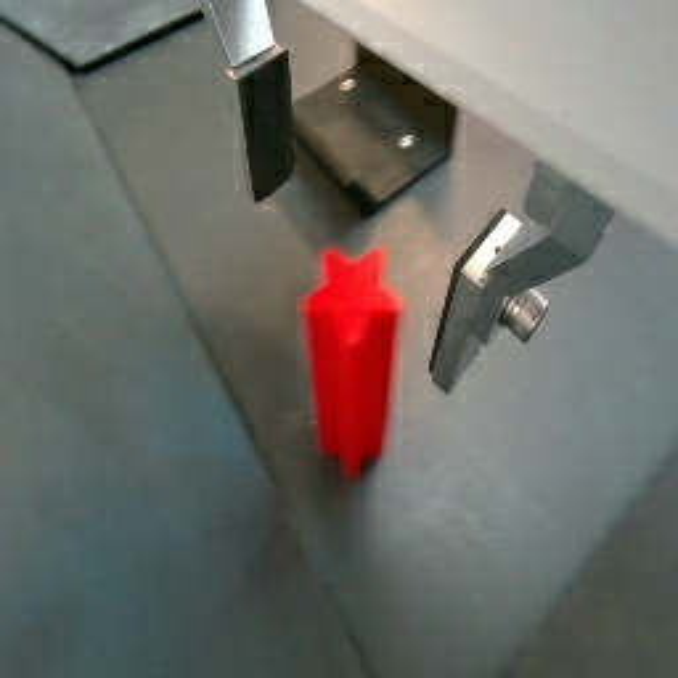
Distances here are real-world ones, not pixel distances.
Query: What's the length of the vector from the spot at (157, 353) to the spot at (599, 647)? Roughly is fine.
Result: 229mm.
Query: What is the distance between the spot at (154, 462) and the spot at (56, 422), measured point to point? Roughly is fine.
Result: 40mm.
Query: Depth to the spot at (154, 462), please. Roughly is fine.
Result: 180mm.
Query: The spot at (157, 353) vs the spot at (599, 647): is the first one nearer the camera?
Result: No.
